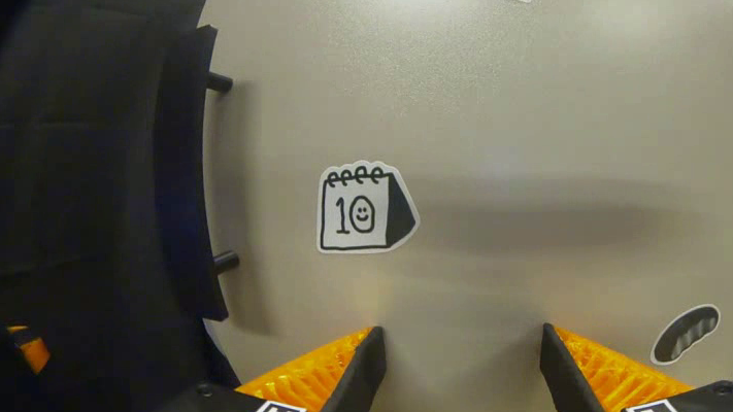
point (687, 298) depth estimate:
10.0 cm
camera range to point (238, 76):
16.3 cm
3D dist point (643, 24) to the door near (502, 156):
11.5 cm
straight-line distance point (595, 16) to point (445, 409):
25.0 cm
